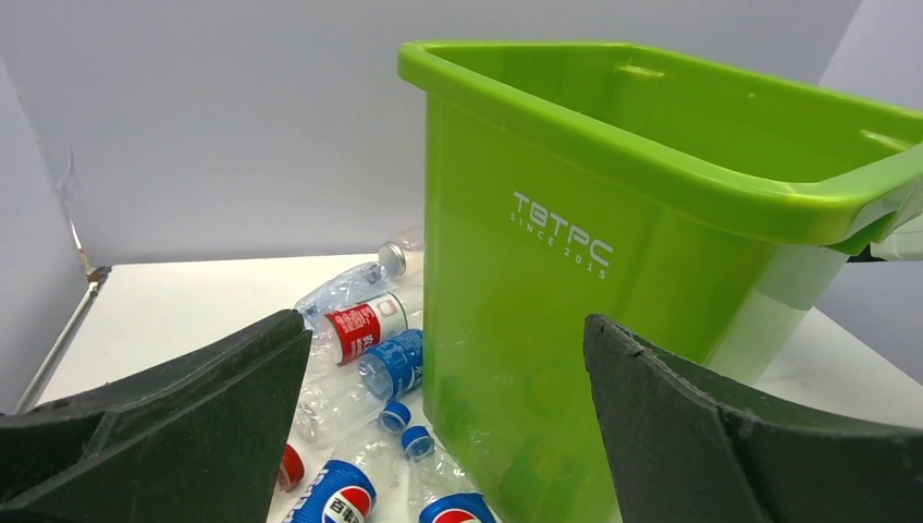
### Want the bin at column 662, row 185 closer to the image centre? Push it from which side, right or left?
Right.

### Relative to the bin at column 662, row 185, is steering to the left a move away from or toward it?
Away from.

